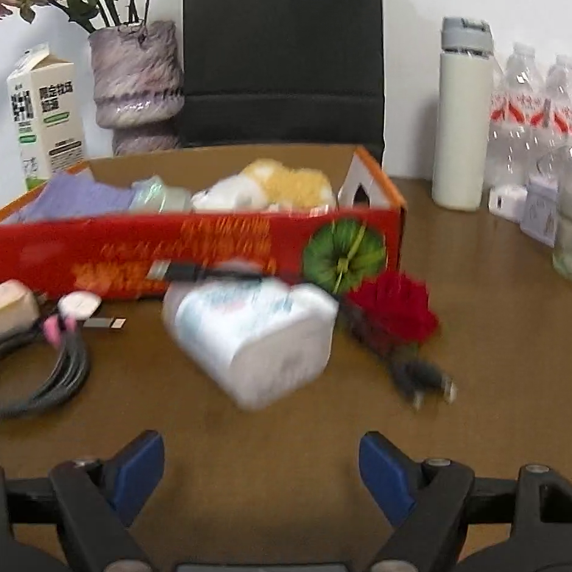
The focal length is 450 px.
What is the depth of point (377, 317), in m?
0.273
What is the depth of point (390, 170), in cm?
63.0
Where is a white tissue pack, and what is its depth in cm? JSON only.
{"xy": [256, 341], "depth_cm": 22.4}
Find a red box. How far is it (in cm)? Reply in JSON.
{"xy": [195, 247], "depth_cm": 30.4}
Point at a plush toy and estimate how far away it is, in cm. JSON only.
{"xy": [280, 189], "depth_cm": 42.2}
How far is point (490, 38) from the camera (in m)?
0.381
